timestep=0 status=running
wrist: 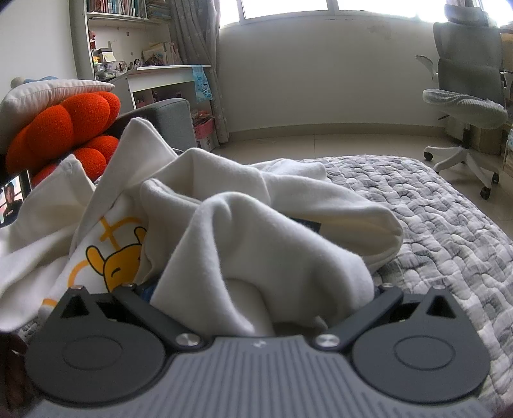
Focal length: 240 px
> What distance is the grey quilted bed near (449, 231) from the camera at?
0.5 feet
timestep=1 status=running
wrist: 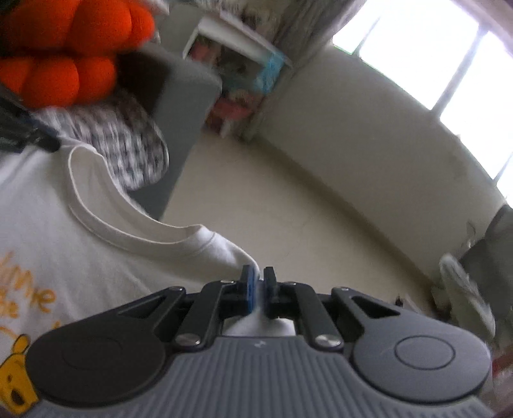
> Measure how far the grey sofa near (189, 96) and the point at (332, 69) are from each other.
5.0 feet
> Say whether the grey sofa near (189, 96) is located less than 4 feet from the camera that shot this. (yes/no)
yes
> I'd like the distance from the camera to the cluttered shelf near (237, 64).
4.8 feet
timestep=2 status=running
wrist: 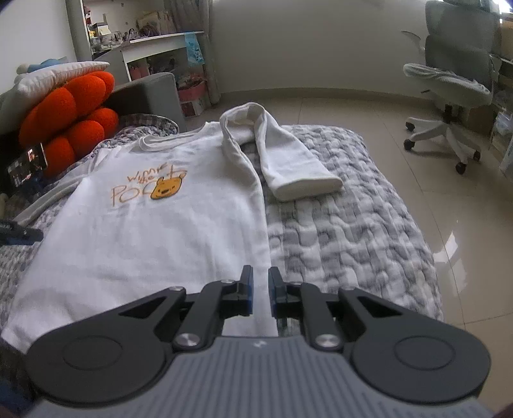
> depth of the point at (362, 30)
4.5 feet
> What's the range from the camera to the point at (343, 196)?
0.9 feet
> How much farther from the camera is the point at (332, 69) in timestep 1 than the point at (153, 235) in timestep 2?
4.2 feet
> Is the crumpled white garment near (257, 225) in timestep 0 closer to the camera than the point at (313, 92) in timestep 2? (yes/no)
yes
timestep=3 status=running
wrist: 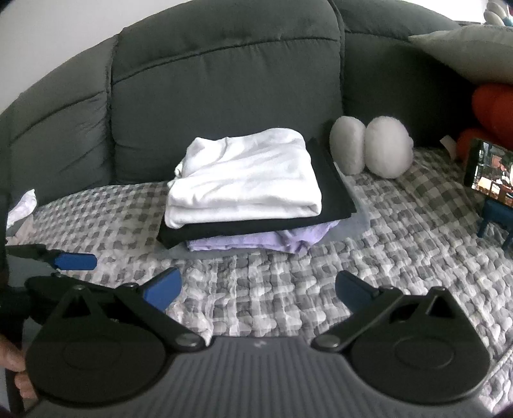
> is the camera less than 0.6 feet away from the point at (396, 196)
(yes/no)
no
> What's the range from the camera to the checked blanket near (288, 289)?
0.8 feet
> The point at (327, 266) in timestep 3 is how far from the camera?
0.9 feet
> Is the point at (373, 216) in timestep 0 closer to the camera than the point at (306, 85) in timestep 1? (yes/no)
yes
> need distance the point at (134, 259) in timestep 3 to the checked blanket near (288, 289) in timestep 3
0.8 feet
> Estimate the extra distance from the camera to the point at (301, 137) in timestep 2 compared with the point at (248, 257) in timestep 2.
0.6 feet
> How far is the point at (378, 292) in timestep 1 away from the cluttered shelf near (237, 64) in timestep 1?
5.7 feet
